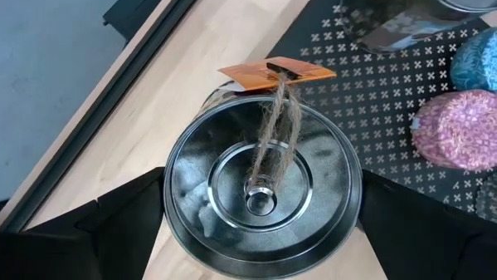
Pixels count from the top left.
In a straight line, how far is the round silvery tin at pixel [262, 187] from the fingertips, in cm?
About 1.6 cm from the round silvery tin at pixel [262, 187].
